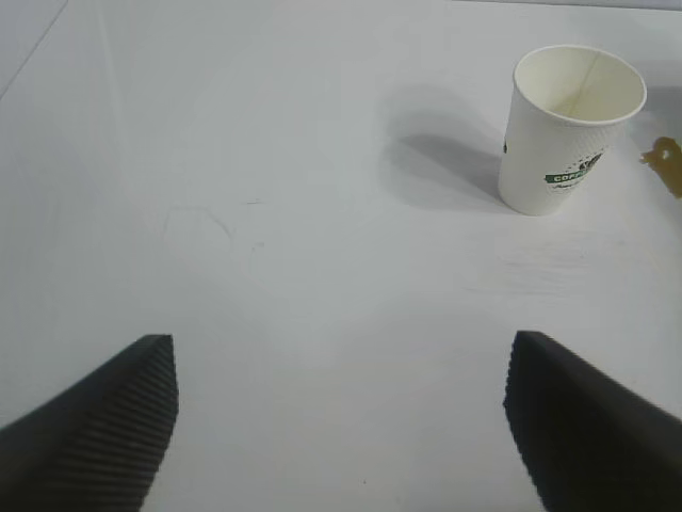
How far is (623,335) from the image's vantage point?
38.5cm

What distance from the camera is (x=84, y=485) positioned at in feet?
0.272

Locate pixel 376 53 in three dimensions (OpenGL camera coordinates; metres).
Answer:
(0.031, 0.198, -0.583)

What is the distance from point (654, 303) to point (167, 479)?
13.78 inches

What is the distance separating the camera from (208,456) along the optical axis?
33.1 centimetres

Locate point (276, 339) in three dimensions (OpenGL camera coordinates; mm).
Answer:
(-48, -68, -378)

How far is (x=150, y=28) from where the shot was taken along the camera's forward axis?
1.956ft

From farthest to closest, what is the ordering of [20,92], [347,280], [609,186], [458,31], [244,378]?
[458,31] → [20,92] → [609,186] → [347,280] → [244,378]

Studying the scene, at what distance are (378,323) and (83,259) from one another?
228 mm

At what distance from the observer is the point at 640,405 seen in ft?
0.290

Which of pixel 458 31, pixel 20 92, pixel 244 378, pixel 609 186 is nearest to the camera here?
pixel 244 378

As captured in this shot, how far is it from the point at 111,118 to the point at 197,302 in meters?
0.224

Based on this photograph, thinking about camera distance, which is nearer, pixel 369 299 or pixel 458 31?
pixel 369 299

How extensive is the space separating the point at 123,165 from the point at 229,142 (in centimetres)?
9.3

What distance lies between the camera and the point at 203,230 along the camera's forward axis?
1.432 ft

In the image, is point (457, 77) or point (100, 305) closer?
point (100, 305)

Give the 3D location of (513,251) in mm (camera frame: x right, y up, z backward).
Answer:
(129, -8, -428)

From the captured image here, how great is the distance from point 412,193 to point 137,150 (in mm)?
245

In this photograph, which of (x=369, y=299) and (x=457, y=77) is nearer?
(x=369, y=299)

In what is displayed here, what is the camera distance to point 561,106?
430mm

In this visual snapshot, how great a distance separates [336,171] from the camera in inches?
18.89

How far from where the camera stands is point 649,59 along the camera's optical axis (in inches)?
23.25
